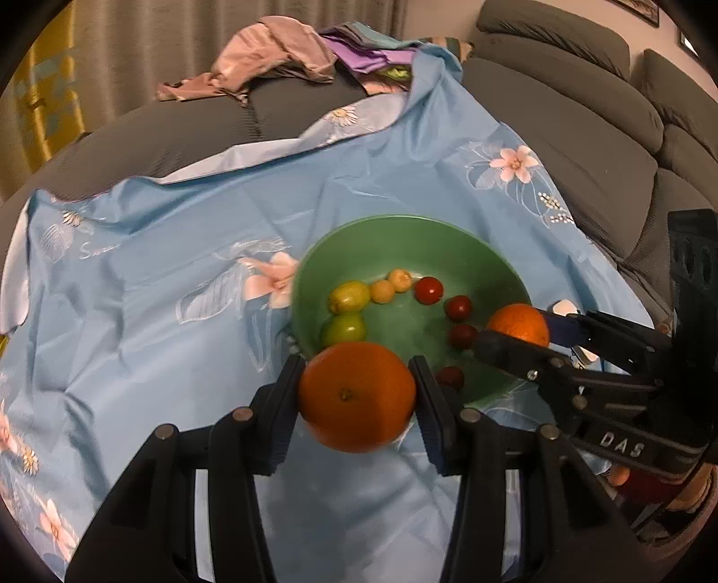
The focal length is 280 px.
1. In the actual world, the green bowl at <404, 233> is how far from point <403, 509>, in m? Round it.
They're about 0.26 m apart.
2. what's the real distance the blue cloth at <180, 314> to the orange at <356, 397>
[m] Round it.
Roughly 0.24 m.
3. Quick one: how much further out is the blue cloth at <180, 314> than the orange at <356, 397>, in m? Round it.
About 0.16 m further away.
